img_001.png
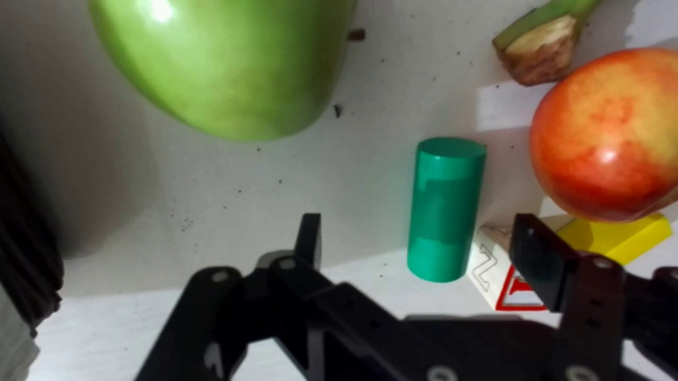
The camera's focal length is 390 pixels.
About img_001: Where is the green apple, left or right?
Left.

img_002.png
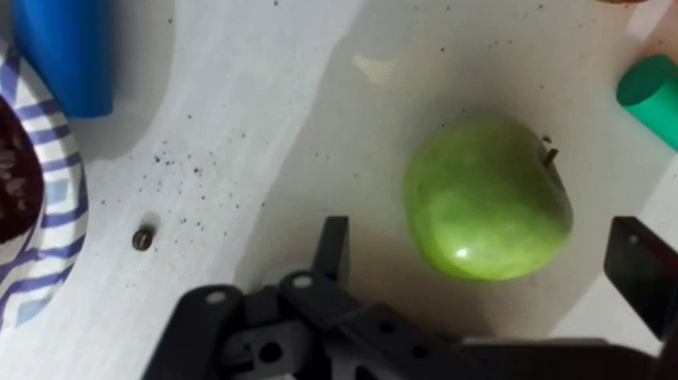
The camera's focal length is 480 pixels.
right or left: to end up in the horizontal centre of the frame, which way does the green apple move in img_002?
Left.

